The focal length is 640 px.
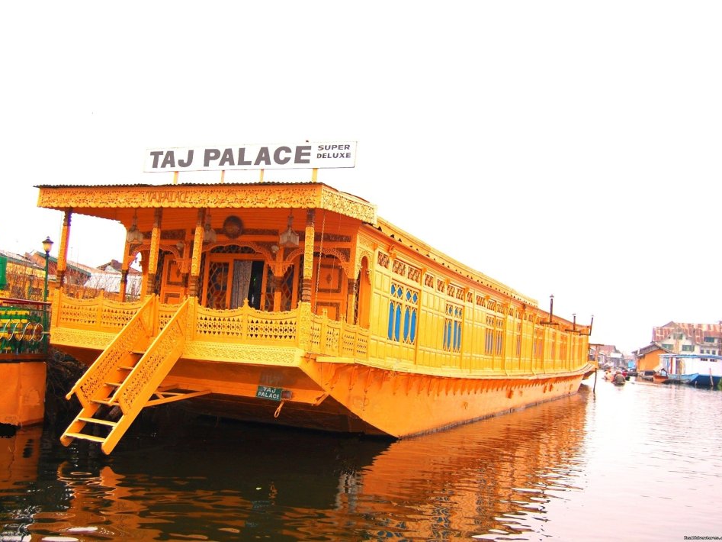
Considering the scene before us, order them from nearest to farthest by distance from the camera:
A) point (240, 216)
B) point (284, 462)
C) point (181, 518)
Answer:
point (181, 518), point (284, 462), point (240, 216)

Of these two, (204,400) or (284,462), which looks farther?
(204,400)

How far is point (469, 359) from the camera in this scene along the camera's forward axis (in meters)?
19.9

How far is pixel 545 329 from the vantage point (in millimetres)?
30938

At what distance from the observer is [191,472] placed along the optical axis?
33.3 ft

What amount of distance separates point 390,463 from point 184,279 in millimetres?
6599

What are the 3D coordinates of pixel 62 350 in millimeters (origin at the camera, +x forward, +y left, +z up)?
(13052, 6101, -1615)

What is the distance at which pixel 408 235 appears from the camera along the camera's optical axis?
589 inches

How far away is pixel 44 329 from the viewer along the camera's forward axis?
13.8 metres

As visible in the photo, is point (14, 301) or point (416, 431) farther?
point (416, 431)

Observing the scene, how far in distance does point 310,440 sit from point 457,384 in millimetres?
5319

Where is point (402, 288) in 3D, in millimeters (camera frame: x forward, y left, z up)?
(15486, -1017, -435)

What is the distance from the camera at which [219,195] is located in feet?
38.8

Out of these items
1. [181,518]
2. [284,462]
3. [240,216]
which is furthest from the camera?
[240,216]

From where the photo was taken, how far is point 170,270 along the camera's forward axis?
51.9 feet

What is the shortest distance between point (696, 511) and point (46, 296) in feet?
47.4

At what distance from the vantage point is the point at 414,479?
11.0 m

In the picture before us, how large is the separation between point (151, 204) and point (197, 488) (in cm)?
559

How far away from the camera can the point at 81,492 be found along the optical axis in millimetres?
8392

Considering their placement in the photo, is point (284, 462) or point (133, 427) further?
point (133, 427)

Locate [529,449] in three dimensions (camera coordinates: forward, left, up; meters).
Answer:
(15.99, -4.22, -4.46)

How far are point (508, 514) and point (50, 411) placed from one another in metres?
10.3

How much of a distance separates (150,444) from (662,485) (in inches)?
394
